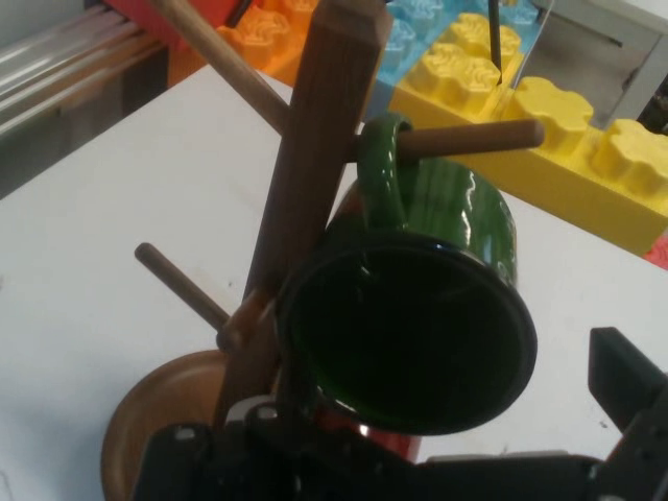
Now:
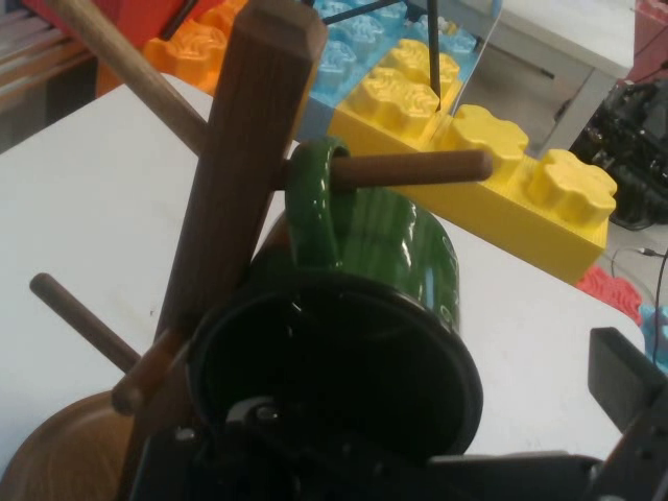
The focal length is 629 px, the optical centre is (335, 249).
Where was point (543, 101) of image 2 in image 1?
[610, 70]
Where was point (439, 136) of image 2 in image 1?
[501, 109]
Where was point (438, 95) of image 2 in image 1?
[499, 68]
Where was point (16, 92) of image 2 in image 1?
[96, 83]
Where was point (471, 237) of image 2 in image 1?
[535, 210]
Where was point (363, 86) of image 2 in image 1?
[423, 62]
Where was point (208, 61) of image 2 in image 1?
[272, 45]
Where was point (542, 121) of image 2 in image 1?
[609, 91]
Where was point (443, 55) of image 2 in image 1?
[503, 28]
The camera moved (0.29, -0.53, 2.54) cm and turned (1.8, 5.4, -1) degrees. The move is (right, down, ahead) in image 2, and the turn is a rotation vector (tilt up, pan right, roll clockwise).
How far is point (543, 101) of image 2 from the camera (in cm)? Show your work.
In image 1: (610, 70)
Lens distortion: small
Corrected for the turn = (610, 70) rotated by (-1.8, -5.4, 1) degrees = (543, 101)
Shift in x = 543 - 543 = 0 px, too small to triangulate
Depth by eye ≈ 240.2 cm
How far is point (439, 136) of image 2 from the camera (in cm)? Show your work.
In image 1: (501, 109)
Lens distortion: small
Corrected for the turn = (501, 109) rotated by (-1.8, -5.4, 1) degrees = (440, 135)
Shift in x = 440 - 439 = 1 px, too small to triangulate
Depth by eye ≈ 93.2 cm
